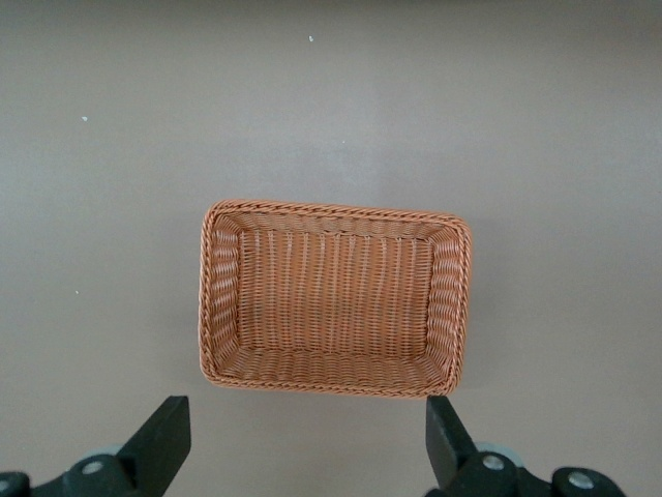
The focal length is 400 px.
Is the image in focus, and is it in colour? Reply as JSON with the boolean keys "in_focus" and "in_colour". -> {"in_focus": true, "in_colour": true}
30 cm: is the spot at pixel 252,178 farther than that from the camera? Reply YES or NO. -> YES
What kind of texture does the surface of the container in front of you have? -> Woven, wicker-like
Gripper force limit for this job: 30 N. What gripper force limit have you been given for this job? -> 30 N
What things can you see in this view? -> A brown basket, two black gripper fingers, a grey surface
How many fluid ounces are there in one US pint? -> There are 16 US fluid ounces in one US pint.
When you look at this picture and think about how far things are from the camera, which would you say is nearer, the brown basket located at 336,212 or the spot at pixel 550,419? -> The brown basket located at 336,212
does the camera sit more than 20 cm from the spot at pixel 613,290
Reply YES or NO. -> YES
